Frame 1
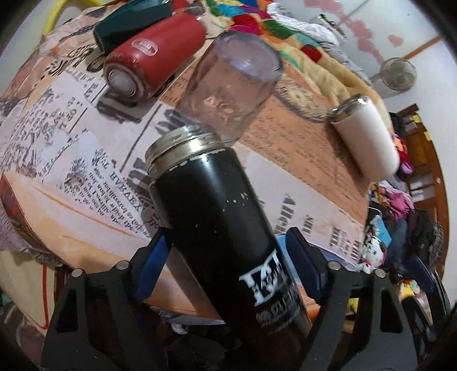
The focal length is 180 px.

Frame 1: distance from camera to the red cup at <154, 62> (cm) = 10
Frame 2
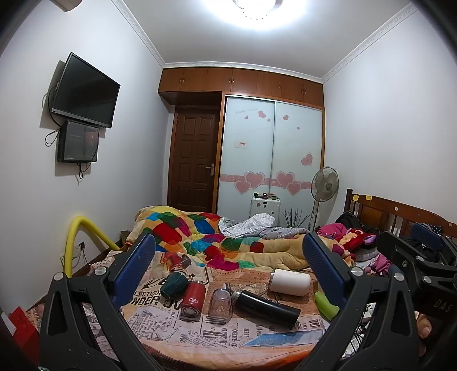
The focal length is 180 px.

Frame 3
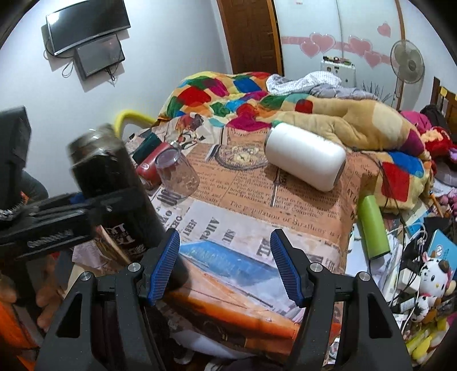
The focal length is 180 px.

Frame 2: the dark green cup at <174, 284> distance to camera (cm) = 46
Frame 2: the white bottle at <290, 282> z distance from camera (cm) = 48
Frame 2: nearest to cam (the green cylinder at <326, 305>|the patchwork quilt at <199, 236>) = green cylinder
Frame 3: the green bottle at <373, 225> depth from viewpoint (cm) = 31
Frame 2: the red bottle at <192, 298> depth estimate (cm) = 41
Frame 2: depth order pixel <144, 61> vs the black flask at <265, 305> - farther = pixel <144, 61>
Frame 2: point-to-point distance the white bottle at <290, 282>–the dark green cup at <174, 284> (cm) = 37
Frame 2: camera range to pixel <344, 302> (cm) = 6
